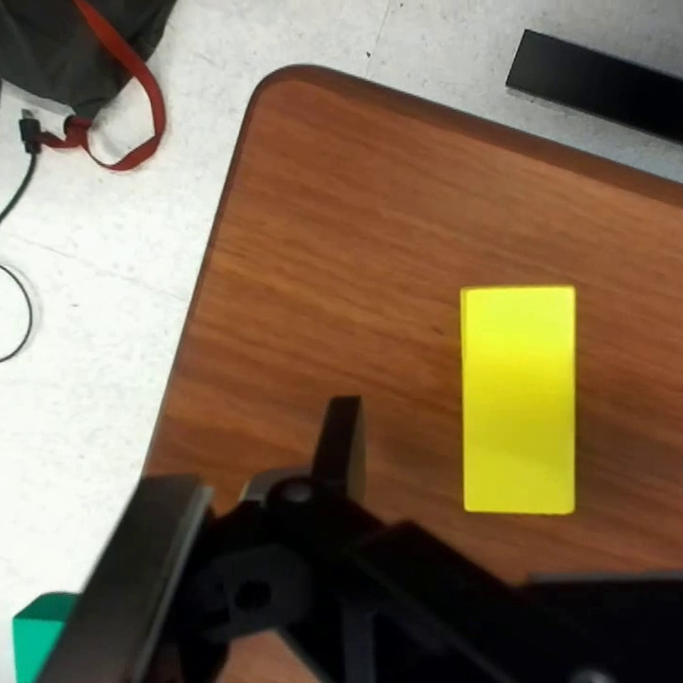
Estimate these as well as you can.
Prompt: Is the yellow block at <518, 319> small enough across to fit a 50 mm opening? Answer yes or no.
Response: yes

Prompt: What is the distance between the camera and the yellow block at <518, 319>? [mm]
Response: 175

